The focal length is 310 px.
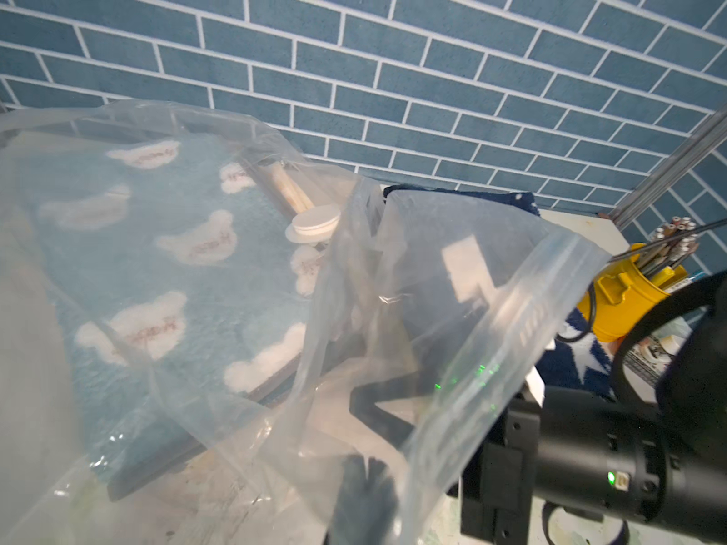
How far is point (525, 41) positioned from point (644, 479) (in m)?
0.528

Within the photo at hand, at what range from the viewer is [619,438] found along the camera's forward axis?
12.9 centimetres

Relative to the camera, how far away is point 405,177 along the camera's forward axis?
0.609 m

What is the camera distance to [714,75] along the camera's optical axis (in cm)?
51.7

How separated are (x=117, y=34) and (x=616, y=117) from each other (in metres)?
0.780

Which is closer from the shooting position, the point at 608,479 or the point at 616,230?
the point at 608,479

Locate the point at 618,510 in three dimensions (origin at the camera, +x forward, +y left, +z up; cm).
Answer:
(12.6, -11.1, -9.6)

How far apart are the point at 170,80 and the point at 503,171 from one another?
58.5 centimetres

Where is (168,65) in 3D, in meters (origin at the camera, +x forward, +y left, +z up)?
(0.448, 0.275, 0.272)

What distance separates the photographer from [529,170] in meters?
0.620

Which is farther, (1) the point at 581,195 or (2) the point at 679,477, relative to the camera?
(1) the point at 581,195

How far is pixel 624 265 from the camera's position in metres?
0.415

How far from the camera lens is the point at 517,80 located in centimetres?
49.7

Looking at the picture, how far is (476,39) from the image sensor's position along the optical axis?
0.453 metres

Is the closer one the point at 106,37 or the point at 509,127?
the point at 106,37

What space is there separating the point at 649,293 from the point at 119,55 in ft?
2.517

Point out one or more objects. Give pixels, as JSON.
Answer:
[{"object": "folded blanket", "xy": [165, 264]}]

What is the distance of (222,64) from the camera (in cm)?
45.2
